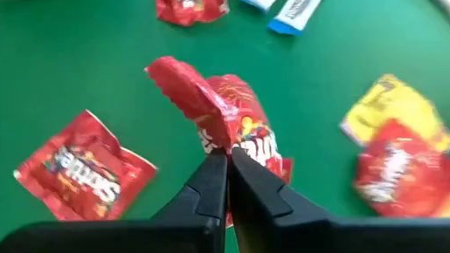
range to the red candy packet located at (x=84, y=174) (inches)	8.3
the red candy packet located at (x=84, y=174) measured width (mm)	83
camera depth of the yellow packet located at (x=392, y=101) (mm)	260
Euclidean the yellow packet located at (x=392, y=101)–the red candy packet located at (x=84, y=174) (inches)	10.8
